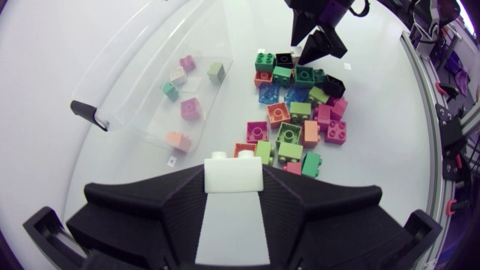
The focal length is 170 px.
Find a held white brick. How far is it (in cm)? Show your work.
Pixel: (233, 172)
Edge pixels: (233, 157), (233, 192)
Size in the image = 192 - 157 = 35 px
Actual size ≈ 2.0 cm
Depth = focal length * actual size / size in the image = 170 * 2.0 / 35 = 9.7 cm
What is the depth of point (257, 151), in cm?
22.4
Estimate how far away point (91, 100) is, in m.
0.207
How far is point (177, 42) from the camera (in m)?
0.156
